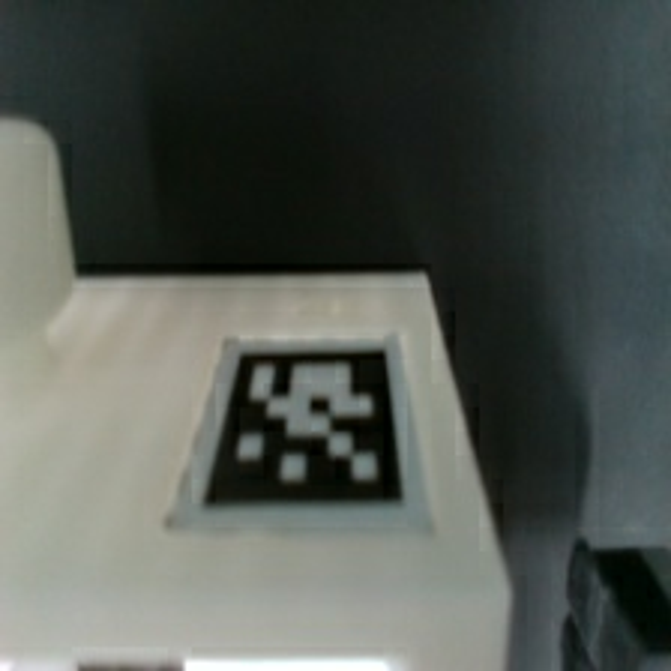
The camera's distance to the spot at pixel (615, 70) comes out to 7.2 cm.
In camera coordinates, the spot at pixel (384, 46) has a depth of 7.1 cm.
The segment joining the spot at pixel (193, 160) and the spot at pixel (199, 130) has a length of 0.3 cm.
